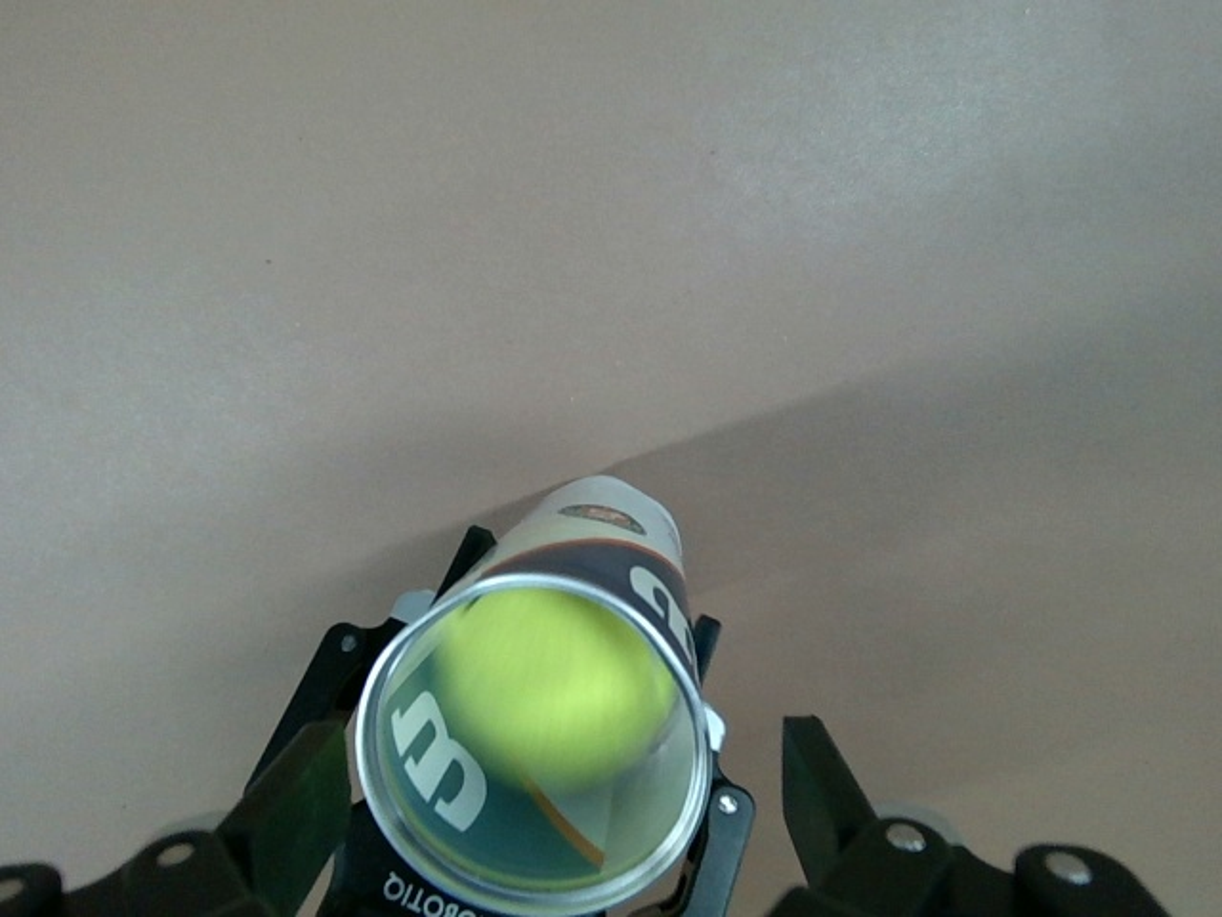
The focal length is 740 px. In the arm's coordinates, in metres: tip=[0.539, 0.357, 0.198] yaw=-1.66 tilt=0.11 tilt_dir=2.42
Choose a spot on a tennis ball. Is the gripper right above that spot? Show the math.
Tennis ball: at (558, 696)
Going straight down, the gripper lands at: (578, 676)
Error right in the image: about -0.006 m
Error up in the image: about -0.006 m
Image right, in the arm's axes = (cos(yaw), sin(yaw)) = (cos(-1.66), sin(-1.66)) = (-0.089, -0.996)
Image up, in the arm's axes = (-sin(yaw), cos(yaw)) = (0.996, -0.089)
Move = error right * image right + error up * image up = -0.006 * (-0.089, -0.996) + (-0.006) * (0.996, -0.089) = (-0.005, 0.007) m
Target = tip + move = (0.539, 0.357) + (-0.005, 0.007) = (0.534, 0.364) m
Distance to move = sqrt((-0.005)^2 + 0.007^2) = 0.009 m
Lined up (within 0.02 m)? 0.009 < 0.02, so yes
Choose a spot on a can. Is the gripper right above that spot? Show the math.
Can: at (520, 841)
Going straight down, the gripper lands at: (578, 676)
Error right in the image: about -0.013 m
Error up in the image: about -0.032 m
Image right, in the arm's axes = (cos(yaw), sin(yaw)) = (cos(-1.66), sin(-1.66)) = (-0.089, -0.996)
Image up, in the arm's axes = (-sin(yaw), cos(yaw)) = (0.996, -0.089)
Move = error right * image right + error up * image up = -0.013 * (-0.089, -0.996) + (-0.032) * (0.996, -0.089) = (-0.031, 0.016) m
Target = tip + move = (0.539, 0.357) + (-0.031, 0.016) = (0.508, 0.373) m
Distance to move = sqrt((-0.031)^2 + 0.016^2) = 0.035 m
Lined up (within 0.02 m)? 0.035 >= 0.02, so no
